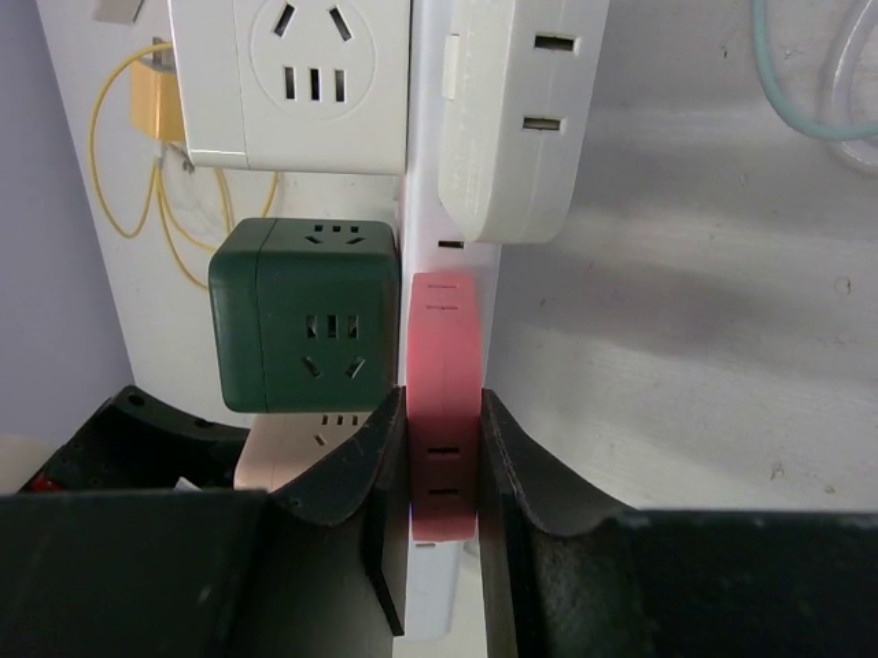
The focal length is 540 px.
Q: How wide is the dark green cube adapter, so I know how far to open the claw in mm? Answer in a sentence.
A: From the image, the width of the dark green cube adapter is estimated at 55 mm.
